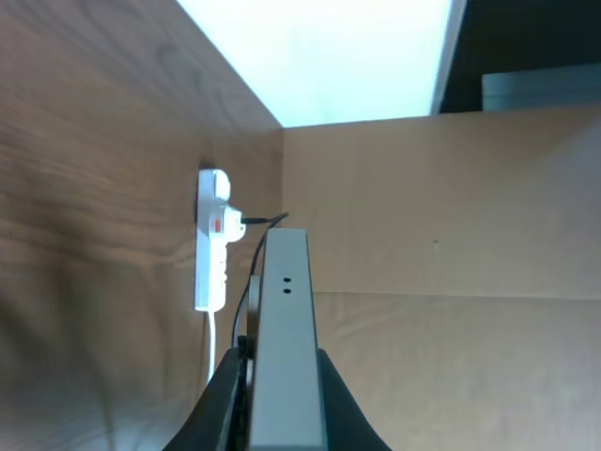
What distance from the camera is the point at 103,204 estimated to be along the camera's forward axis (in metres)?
0.397

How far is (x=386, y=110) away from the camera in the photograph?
3.068 ft

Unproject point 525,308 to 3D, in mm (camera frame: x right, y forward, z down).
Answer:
(458, 837, 170)

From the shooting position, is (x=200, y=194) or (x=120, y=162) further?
(x=200, y=194)

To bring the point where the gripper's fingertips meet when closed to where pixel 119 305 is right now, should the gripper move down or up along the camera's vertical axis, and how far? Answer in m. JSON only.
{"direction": "down", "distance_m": 0.049}

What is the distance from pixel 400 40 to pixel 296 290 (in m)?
0.646

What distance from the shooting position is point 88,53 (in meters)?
0.376

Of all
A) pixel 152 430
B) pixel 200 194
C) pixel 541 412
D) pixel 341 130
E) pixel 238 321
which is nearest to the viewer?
pixel 152 430

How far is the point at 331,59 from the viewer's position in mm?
701

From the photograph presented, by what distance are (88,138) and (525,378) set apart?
2.884 ft

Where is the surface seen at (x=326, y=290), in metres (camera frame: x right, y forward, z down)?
(0.059, 0.954, 0.151)

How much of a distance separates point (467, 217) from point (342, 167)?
0.990ft

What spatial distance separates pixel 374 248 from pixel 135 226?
602 mm

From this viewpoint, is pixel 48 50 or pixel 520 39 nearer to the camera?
pixel 48 50

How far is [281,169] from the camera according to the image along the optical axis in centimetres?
101.6

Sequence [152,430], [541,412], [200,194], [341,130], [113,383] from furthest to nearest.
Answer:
[341,130] → [541,412] → [200,194] → [152,430] → [113,383]

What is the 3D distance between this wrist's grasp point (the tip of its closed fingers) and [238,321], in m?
0.665

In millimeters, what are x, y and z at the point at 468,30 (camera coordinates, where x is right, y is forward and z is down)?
(310, 754, -359)

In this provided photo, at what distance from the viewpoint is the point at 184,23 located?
56.0 centimetres

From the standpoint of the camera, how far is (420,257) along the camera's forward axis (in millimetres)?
904

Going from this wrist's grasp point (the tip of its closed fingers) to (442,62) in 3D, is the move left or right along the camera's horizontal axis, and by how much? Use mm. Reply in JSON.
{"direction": "right", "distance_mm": 253}

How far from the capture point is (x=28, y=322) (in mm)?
313

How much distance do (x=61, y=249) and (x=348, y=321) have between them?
2.275 feet

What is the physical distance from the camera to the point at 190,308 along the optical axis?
0.567m

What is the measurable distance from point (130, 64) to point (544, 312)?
85.6cm

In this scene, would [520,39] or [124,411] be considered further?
[520,39]

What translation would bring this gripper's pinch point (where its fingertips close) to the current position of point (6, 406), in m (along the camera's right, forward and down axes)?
(-0.215, 0.198, 0.101)
